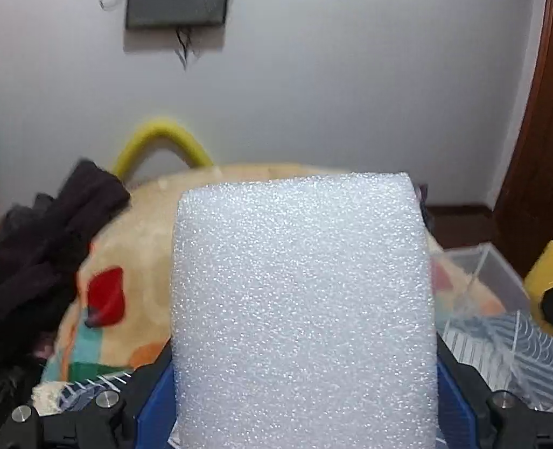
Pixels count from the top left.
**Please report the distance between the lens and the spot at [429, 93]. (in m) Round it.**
From where the picture was taken, the spot at [429, 93] is about 1.5 metres away.

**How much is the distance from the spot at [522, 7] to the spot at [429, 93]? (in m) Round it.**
A string stretched from the spot at [522, 7] to the spot at [429, 93] would measure 1.0 metres.

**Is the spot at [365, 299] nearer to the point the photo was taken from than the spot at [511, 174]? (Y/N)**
Y

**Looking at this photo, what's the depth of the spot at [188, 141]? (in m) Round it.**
The camera is separated from the spot at [188, 141] by 1.4 metres.

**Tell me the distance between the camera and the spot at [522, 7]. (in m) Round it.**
The spot at [522, 7] lies at roughly 1.3 metres from the camera.

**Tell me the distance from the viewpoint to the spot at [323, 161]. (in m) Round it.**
The camera is separated from the spot at [323, 161] by 1.6 metres.

